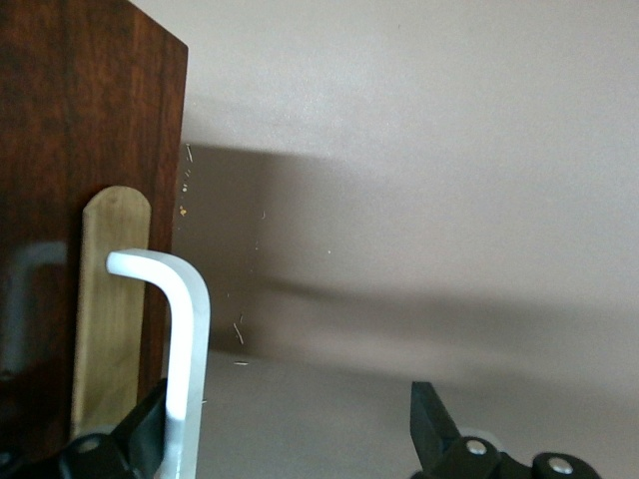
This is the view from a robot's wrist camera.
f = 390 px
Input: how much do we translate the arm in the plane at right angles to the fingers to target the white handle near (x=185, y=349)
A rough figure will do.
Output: 34mm to the left and 31mm up
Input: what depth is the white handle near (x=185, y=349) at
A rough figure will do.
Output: 126mm
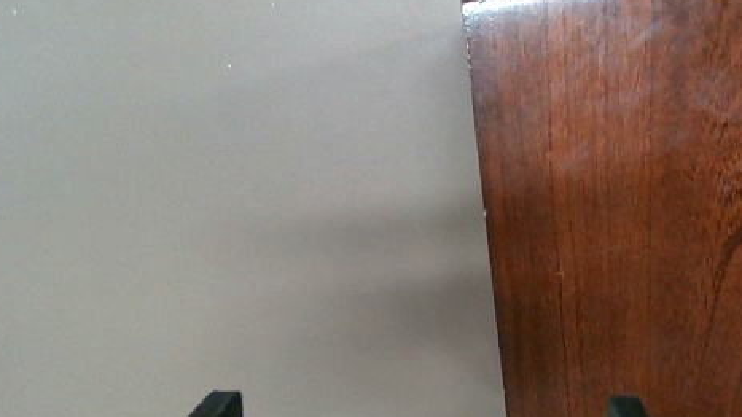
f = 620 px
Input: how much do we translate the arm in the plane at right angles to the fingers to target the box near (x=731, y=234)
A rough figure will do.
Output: 155mm to the right and 15mm up
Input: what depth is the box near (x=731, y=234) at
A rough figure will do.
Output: 333mm
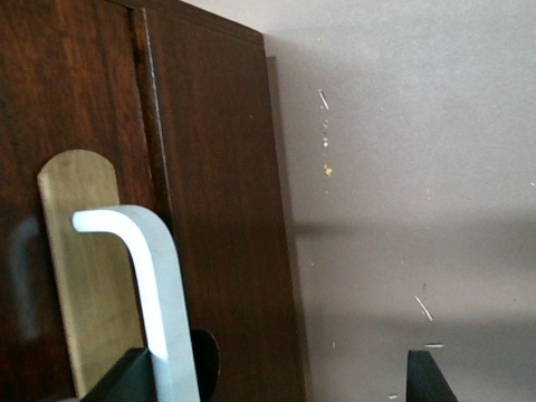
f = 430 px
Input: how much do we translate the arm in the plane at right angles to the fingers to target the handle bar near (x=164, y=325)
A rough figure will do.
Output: 36mm to the left and 22mm up
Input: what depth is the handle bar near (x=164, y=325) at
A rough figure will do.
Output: 140mm
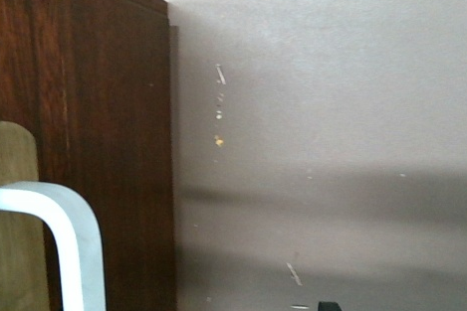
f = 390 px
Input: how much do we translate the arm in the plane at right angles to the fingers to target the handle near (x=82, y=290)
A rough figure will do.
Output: 36mm to the left and 25mm up
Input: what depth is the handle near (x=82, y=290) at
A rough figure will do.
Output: 123mm
